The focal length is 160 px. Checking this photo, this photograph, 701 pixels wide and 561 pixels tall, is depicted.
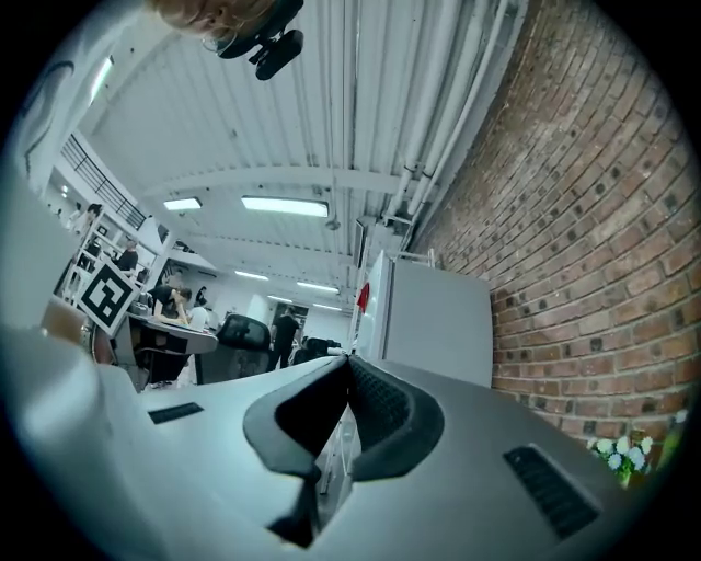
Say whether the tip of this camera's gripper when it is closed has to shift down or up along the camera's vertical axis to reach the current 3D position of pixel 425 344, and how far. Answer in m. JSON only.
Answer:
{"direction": "down", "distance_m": 0.187}

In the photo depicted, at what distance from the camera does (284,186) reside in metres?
1.996

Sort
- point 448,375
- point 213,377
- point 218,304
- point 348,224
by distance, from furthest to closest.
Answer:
point 218,304, point 348,224, point 213,377, point 448,375

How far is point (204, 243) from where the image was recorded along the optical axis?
11.975 feet

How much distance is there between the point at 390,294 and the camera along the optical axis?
1.988 ft

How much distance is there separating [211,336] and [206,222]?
4364 millimetres

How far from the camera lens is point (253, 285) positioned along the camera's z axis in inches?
168.18

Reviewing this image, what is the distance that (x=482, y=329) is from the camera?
0.565 m

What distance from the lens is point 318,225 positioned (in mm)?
2638

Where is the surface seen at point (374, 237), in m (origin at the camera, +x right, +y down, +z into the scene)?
(0.304, -0.536, 2.165)

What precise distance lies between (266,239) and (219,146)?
6.745 feet

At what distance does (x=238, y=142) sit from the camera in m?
1.400

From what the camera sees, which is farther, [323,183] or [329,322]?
[329,322]

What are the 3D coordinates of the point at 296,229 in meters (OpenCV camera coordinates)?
(-0.985, -0.858, 2.829)

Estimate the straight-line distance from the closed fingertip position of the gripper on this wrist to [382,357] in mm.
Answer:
476

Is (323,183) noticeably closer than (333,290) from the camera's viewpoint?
Yes

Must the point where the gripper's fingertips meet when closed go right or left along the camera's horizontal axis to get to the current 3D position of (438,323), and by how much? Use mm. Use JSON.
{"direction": "right", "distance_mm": 335}

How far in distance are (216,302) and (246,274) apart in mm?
1393

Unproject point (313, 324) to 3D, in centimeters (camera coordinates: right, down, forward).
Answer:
(-104.9, 133.4, 448.2)

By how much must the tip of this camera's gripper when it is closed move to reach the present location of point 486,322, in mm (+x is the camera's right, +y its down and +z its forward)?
(584, 140, 470)

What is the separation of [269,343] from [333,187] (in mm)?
1605

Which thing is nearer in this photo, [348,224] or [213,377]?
[213,377]

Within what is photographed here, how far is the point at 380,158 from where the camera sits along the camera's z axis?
58.51 inches

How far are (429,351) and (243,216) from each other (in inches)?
134.97

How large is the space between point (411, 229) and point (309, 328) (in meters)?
3.763

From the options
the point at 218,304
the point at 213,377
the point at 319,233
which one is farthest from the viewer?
the point at 218,304

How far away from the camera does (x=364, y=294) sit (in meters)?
0.823
